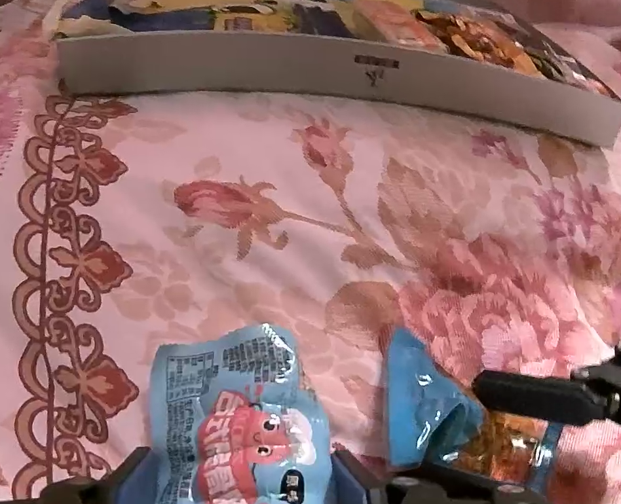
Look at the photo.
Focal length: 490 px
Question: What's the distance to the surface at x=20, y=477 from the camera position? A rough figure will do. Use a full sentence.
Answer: Relative to the camera, the surface at x=20, y=477 sits at a depth of 13 centimetres.

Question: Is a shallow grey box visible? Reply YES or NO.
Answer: YES

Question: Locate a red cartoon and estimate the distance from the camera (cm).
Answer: x=239, y=459, 13 centimetres

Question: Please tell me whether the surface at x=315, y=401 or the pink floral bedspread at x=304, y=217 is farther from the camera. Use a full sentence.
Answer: Measured from the camera, the farther of the surface at x=315, y=401 and the pink floral bedspread at x=304, y=217 is the pink floral bedspread at x=304, y=217.

